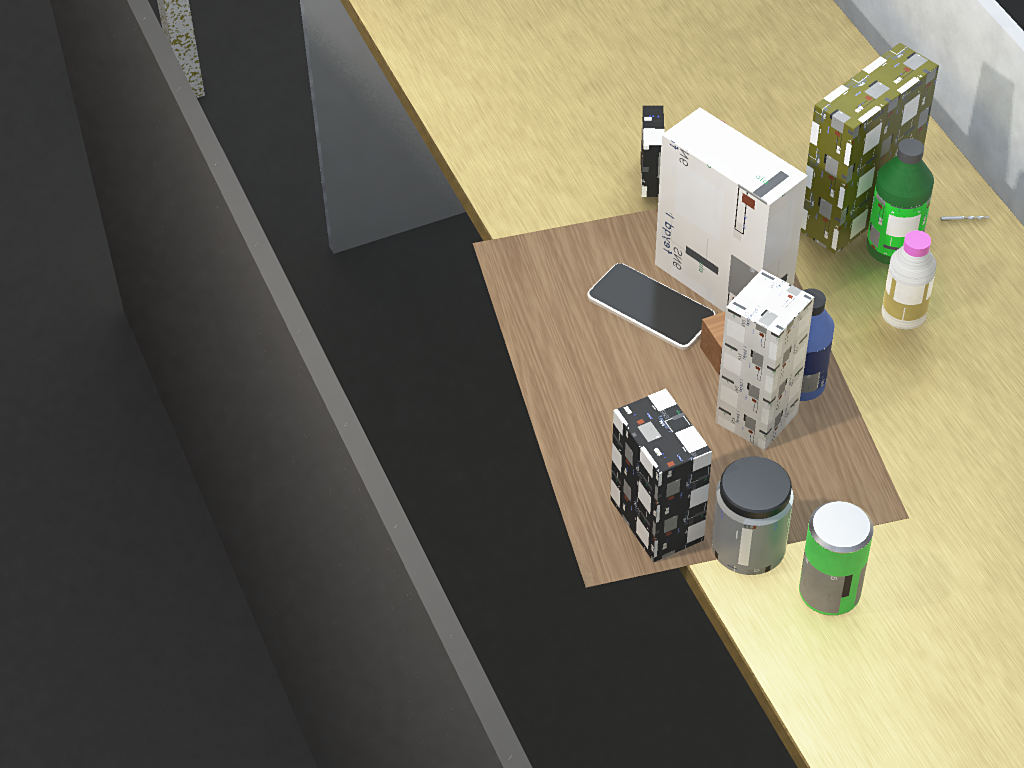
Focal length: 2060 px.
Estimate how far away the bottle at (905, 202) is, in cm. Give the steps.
Physical size ≈ 6.5 cm
Endpoints: (874, 197), (928, 206)
Size in pixels = √((928 − 874)² + (206 − 197)²) = 55 px
Depth = focal length × physical size ÷ size in pixels = 2060 × 6.5 ÷ 55 = 243.5 cm
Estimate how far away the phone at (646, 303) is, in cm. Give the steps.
Physical size ≈ 14.2 cm
Endpoints: (601, 279), (700, 332)
Size in pixels = √((700 − 601)² + (332 − 279)²) = 112 px
Depth = focal length × physical size ÷ size in pixels = 2060 × 14.2 ÷ 112 = 261.2 cm
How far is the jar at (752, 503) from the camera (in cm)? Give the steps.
Physical size ≈ 13.1 cm
Endpoints: (745, 574), (758, 457)
Size in pixels = √((758 − 745)² + (574 − 457)²) = 118 px
Depth = focal length × physical size ÷ size in pixels = 2060 × 13.1 ÷ 118 = 228.7 cm
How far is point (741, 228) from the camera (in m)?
2.342
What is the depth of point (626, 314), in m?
2.454
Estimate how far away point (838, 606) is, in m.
2.164
